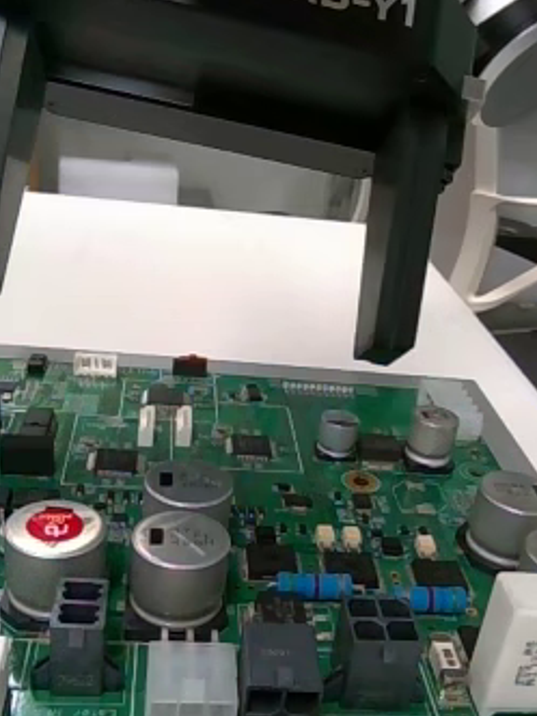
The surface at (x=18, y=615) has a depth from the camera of 15 cm.
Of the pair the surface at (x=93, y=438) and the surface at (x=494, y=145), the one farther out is the surface at (x=494, y=145).
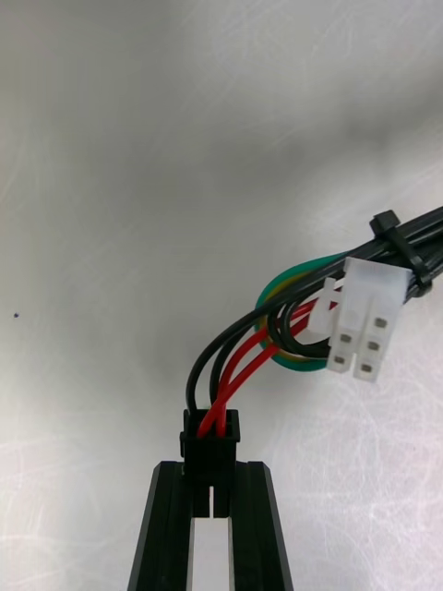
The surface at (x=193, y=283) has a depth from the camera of 13 cm.
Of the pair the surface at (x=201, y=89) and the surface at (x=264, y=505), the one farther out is the surface at (x=201, y=89).
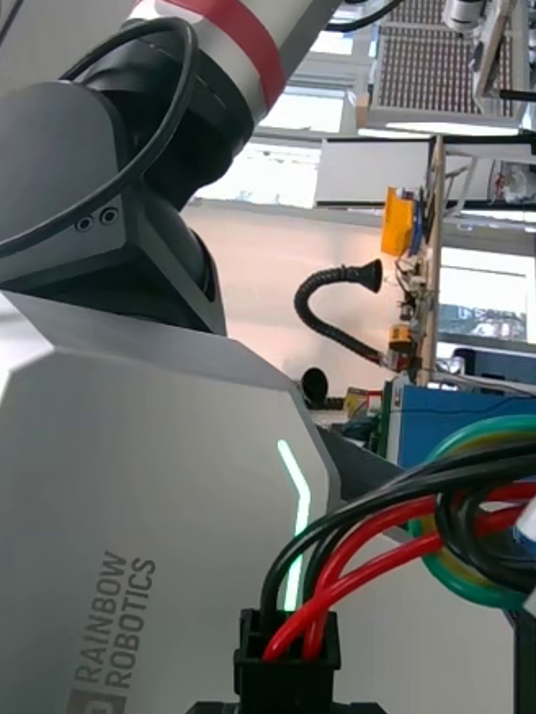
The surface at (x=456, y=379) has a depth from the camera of 271 cm.
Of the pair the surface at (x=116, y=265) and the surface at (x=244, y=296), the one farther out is the surface at (x=244, y=296).
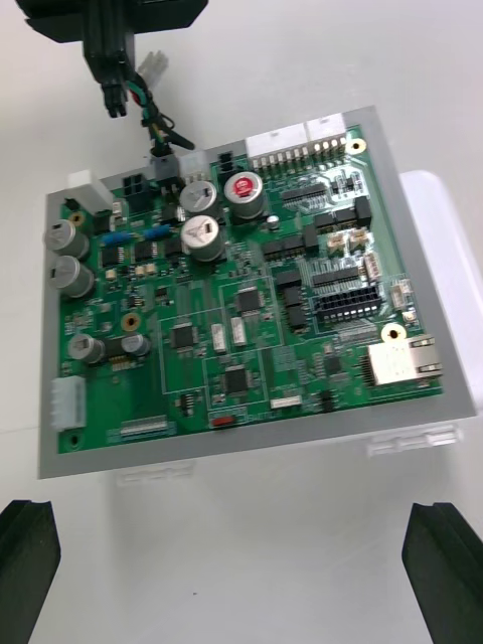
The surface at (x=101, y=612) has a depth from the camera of 30 cm.
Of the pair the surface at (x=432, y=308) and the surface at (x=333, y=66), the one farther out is the surface at (x=333, y=66).
